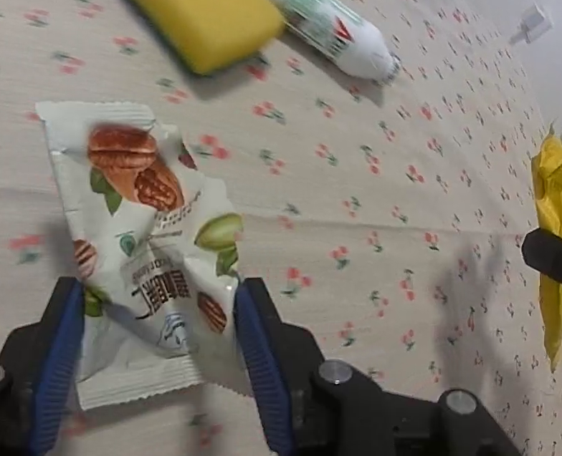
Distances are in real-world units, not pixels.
Question: From the point at <259, 267>, how far is the point at <109, 222>? Use a full sentence.
Answer: Between the point at <259, 267> and the point at <109, 222>, the distance is 9.4 cm.

Question: From the point at <412, 230>, how far is the point at <156, 56>? Use a full sentence.
Answer: Between the point at <412, 230> and the point at <156, 56>, the distance is 18.5 cm.

Question: From the point at <196, 436>, how far is the point at <443, 233>? Use a full sentence.
Answer: Between the point at <196, 436> and the point at <443, 233>, the distance is 21.0 cm.

Question: Does the point at <109, 222> or the point at <156, 56> sit farther from the camera? Use a full sentence.
Answer: Comparing the point at <156, 56> and the point at <109, 222>, the more distant object is the point at <156, 56>.

Question: Tell me how far into the scene the point at <259, 267> sits, measured from the camera. Use a full sentence.
Answer: The estimated depth of the point at <259, 267> from the camera is 20.3 cm.

Question: Is the point at <196, 436> set back farther from the camera than the point at <412, 230>?
Answer: Nope.

Question: distance from camera to the point at <485, 71>? Use a full sentence.
Answer: The point at <485, 71> lies at roughly 45.3 cm from the camera.

Question: What depth does the camera see the point at <443, 233> at? Use a full sentence.
Answer: Seen from the camera, the point at <443, 233> lies at a depth of 29.5 cm.

